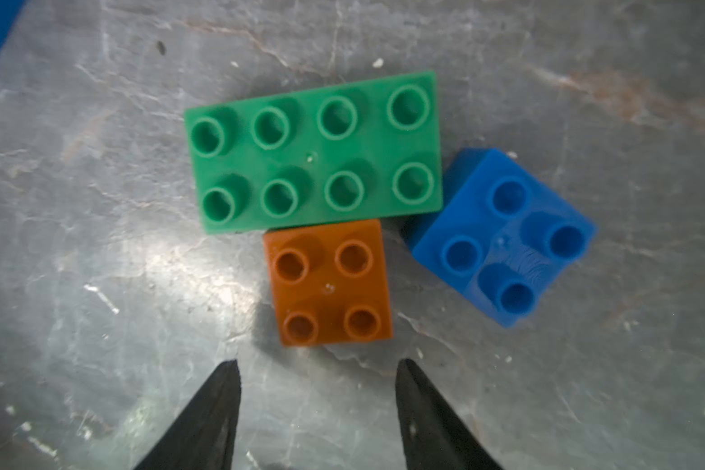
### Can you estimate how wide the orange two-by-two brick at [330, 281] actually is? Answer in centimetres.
The orange two-by-two brick at [330, 281]: about 3.1 centimetres.

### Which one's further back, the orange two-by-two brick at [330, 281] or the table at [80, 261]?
Probably the table.

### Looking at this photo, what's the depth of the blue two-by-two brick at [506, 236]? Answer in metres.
About 0.074 metres from the camera.

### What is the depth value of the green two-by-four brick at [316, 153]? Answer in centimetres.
It's about 7.5 centimetres away.

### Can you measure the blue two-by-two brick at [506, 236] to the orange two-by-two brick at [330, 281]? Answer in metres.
Best guess: 0.045 metres.

